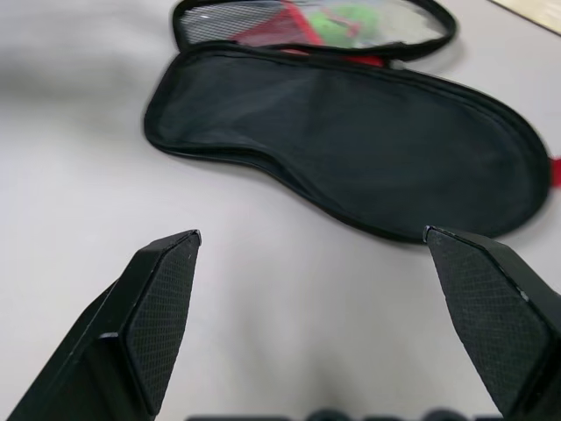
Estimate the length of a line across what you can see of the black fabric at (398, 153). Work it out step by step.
True size: about 28.6 cm
Opposite edges: (158, 87), (546, 195)
Size in pixels = sqrt((546 - 158)^2 + (195 - 87)^2) = 403 px
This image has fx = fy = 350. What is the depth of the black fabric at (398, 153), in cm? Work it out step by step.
Depth = focal length * true size / size in pixels = 350 * 28.6 / 403 = 24.8 cm
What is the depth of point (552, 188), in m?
0.238
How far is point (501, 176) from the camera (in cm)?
23.1
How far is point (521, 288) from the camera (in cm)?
6.4
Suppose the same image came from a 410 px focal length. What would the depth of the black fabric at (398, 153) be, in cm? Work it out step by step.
Depth = focal length * true size / size in pixels = 410 * 28.6 / 403 = 29.1 cm
